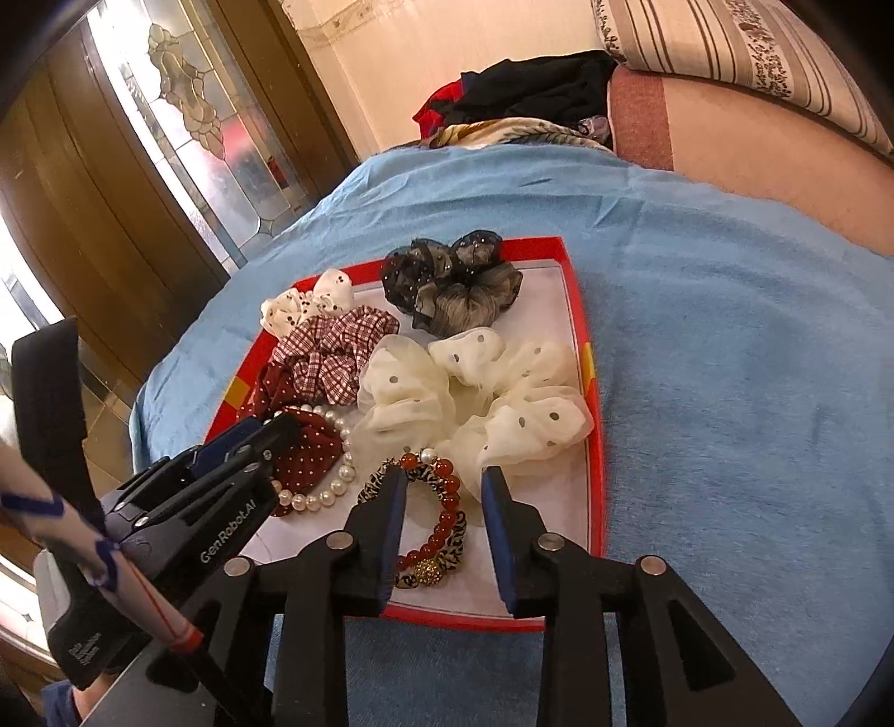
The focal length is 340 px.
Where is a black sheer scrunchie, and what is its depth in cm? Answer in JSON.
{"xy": [454, 288], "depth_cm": 21.3}
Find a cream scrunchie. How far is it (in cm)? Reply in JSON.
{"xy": [461, 382], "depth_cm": 18.3}
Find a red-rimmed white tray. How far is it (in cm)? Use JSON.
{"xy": [569, 498], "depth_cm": 15.1}
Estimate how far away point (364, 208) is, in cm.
49.0
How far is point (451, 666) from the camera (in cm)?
11.7
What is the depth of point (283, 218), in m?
0.876
